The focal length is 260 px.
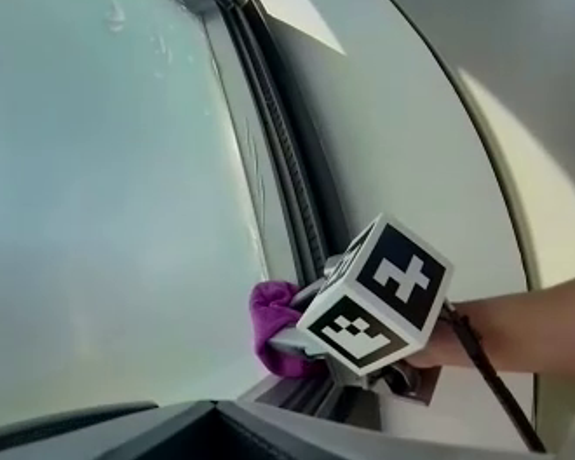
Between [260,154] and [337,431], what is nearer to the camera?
[337,431]

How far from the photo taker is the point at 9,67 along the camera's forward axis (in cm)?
16.4

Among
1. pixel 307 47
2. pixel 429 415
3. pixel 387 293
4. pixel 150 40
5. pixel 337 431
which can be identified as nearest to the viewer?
pixel 337 431

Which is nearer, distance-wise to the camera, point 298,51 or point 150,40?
point 150,40

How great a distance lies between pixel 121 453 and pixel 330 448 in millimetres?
60

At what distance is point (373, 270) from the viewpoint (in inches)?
6.23

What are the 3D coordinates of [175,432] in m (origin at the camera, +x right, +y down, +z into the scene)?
(-0.032, 0.064, 0.062)

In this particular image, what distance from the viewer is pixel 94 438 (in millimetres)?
49

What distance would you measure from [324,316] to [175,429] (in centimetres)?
11.9

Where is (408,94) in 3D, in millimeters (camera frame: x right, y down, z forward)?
(223, -242, 460)

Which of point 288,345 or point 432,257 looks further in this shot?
point 288,345

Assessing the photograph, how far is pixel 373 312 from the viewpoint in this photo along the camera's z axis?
0.494 ft

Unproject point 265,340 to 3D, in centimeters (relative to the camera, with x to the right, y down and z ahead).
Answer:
(-2.0, 11.9, 26.8)

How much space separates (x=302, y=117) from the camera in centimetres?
48.6

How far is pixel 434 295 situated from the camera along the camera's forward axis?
16.2 cm

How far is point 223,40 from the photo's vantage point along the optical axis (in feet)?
1.653

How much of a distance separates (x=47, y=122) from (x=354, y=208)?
0.459m

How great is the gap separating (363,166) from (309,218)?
146 mm

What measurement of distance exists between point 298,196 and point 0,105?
1.333 ft

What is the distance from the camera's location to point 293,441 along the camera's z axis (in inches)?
2.57

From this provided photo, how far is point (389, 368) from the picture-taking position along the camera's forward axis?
0.217 metres

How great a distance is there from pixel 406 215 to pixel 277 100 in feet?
0.958

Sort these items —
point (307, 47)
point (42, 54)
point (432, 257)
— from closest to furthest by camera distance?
point (432, 257)
point (42, 54)
point (307, 47)
